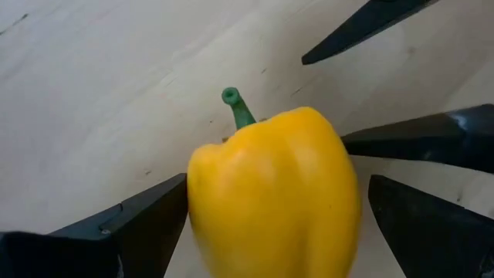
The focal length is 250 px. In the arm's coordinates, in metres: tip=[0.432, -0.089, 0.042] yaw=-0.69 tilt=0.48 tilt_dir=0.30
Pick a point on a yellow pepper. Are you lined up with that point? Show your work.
Yellow pepper: pixel (269, 192)
Spot straight below the gripper: (272, 185)
Error right in the picture ≈ -0.010 m
Error up in the picture ≈ 0.001 m
Picture right, in the arm's axes = (cos(yaw), sin(yaw)) = (cos(-0.69), sin(-0.69)) = (0.771, -0.637)
Picture up, in the arm's axes = (-sin(yaw), cos(yaw)) = (0.637, 0.771)
Move = error right * picture right + error up * picture up = -0.010 * (0.771, -0.637) + 0.001 * (0.637, 0.771) = (-0.007, 0.007) m
Target = tip + move = (0.432, -0.089) + (-0.007, 0.007) = (0.425, -0.082) m
Distance to move = sqrt((-0.007)^2 + 0.007^2) = 0.010 m
Lined up (within 0.02 m)? 0.010 < 0.02, so yes
